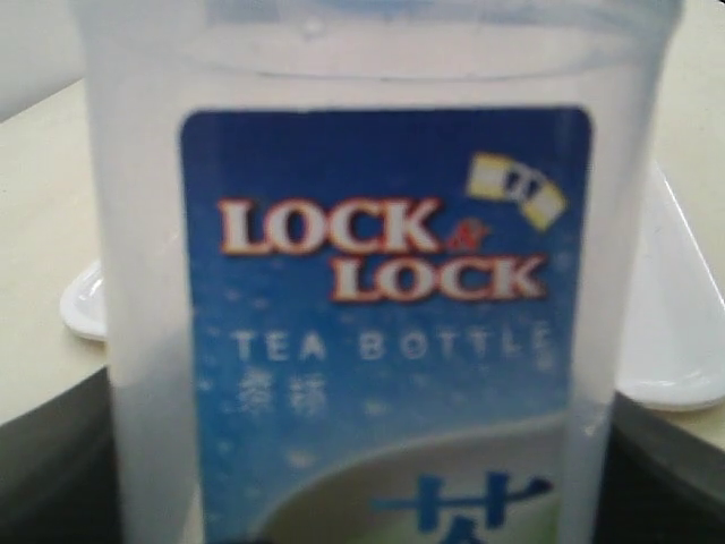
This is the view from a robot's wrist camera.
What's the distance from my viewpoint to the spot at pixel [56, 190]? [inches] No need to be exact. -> I'd estimate 14 in.
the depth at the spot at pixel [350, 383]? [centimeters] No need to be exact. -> That's 6 cm.
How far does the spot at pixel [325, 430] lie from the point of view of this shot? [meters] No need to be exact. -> Roughly 0.06 m.
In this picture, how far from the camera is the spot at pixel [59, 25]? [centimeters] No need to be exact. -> Somewhere near 56 cm.
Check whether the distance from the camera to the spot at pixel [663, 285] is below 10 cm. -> no
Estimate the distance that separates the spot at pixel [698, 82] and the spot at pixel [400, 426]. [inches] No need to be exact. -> The distance is about 18 in.
